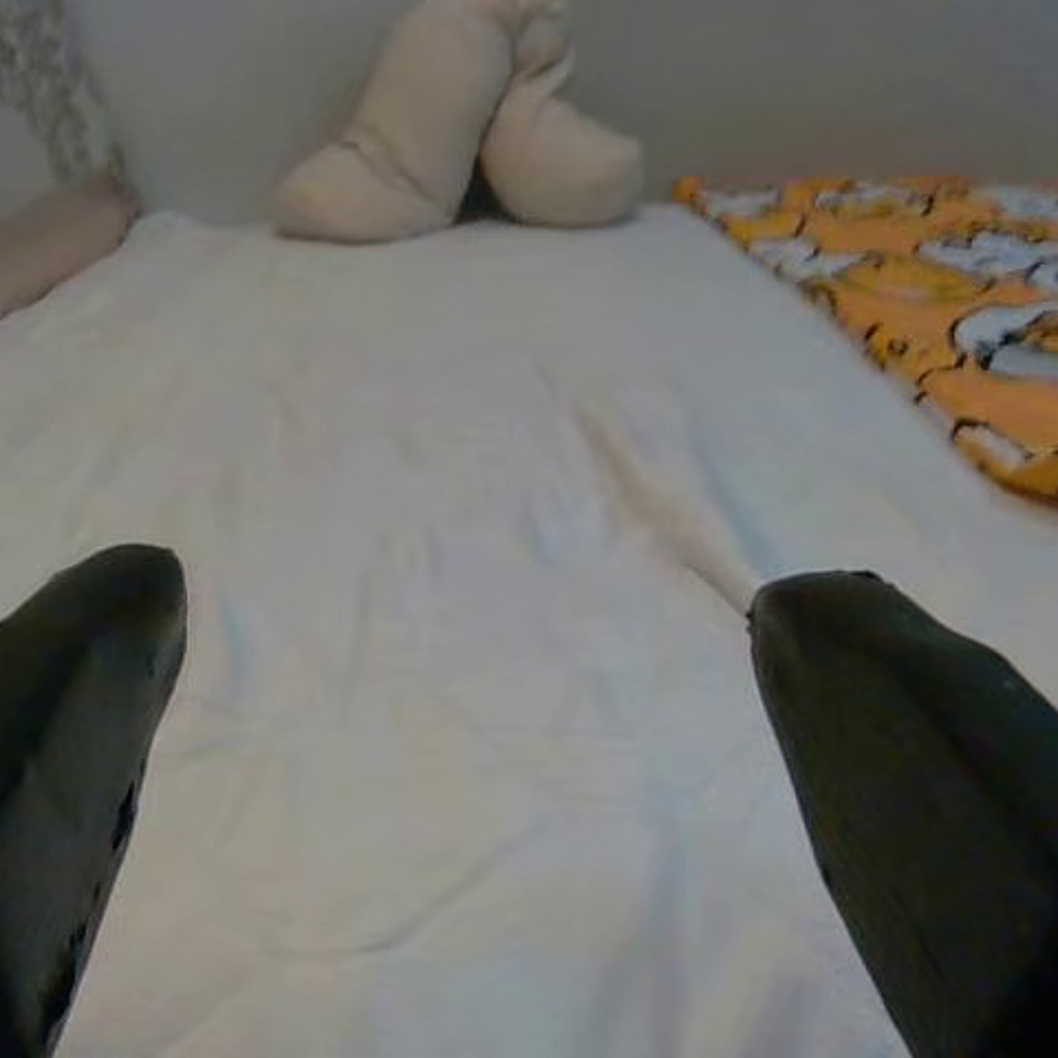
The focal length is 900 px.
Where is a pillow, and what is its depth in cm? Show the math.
Location: (393, 181)
Opposite edges: (369, 87), (473, 161)
Size in pixels = sqrt((473 - 369)^2 + (161 - 87)^2) = 128 px
Physical size: about 16.1 cm
Depth = focal length * physical size / size in pixels = 900 * 16.1 / 128 = 113.2 cm
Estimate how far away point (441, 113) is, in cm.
108.1
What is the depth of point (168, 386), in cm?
69.9
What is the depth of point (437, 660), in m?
0.38
